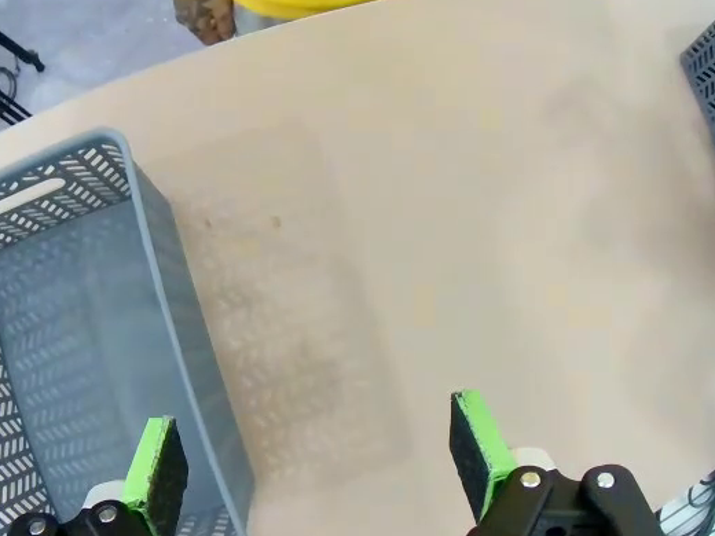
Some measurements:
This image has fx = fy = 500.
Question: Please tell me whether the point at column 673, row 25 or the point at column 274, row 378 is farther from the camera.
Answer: point at column 673, row 25

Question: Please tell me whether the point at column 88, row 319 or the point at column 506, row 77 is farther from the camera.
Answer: point at column 506, row 77

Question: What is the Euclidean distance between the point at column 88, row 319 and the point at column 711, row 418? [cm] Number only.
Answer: 64.5

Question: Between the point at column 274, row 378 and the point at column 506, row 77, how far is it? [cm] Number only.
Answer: 35.8

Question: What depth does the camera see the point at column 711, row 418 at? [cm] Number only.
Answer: 43.7

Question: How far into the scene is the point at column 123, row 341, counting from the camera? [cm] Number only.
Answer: 39.4

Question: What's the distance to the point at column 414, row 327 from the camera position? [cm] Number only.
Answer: 42.2

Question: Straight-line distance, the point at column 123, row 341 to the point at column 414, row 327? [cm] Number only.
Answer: 25.2

